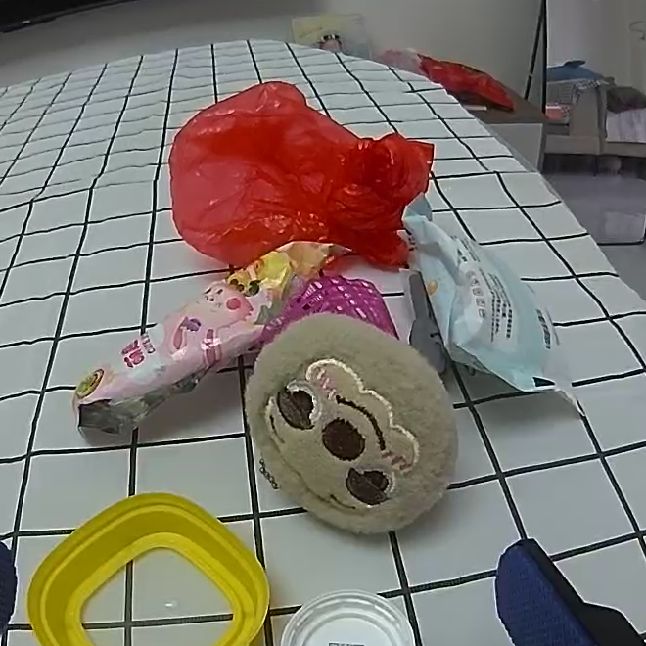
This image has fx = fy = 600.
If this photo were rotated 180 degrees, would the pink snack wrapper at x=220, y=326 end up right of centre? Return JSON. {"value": "yes"}
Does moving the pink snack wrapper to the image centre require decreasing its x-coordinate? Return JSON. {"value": "no"}
